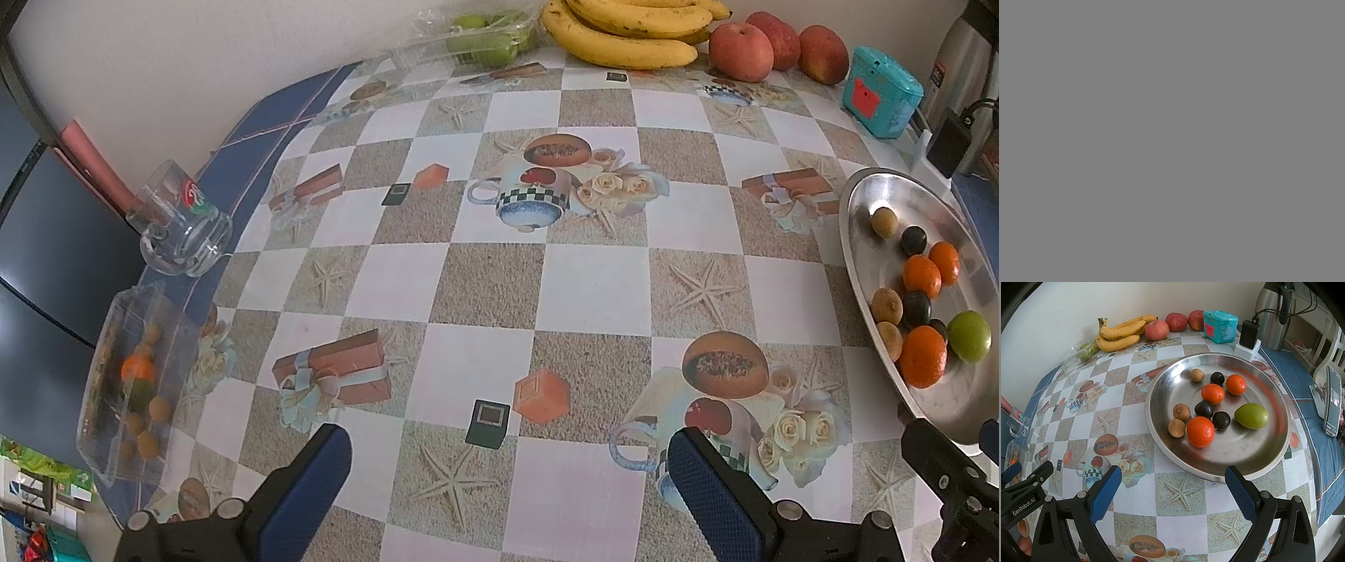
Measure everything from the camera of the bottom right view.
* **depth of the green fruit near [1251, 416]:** 15.9 cm.
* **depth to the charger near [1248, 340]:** 21.1 cm.
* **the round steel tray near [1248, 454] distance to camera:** 16.6 cm.
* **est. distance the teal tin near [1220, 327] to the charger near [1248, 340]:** 8.0 cm.
